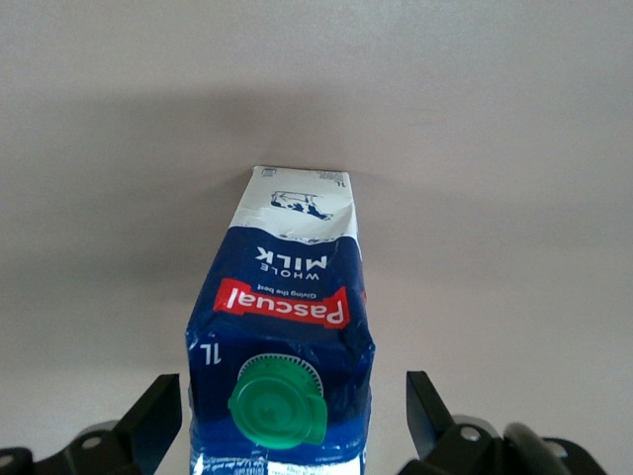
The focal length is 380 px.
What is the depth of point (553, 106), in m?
0.287
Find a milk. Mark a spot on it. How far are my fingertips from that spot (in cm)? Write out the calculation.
Where the fingertips would meet: pixel (293, 378), depth ≈ 16.4 cm
Milk: pixel (287, 297), depth ≈ 15.7 cm
Forward = object depth - fingertip depth = 15.7 - 16.4 = -0.7 cm
Right of the fingertips ≈ -0.2 cm
Down from the fingertips ≈ -3.6 cm
Straight-line distance = √(forward² + right² + down²) = √((-0.7)² + (-0.2)² + (-3.6)²) = 3.7 cm
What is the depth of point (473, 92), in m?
0.281
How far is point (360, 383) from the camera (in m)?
0.134
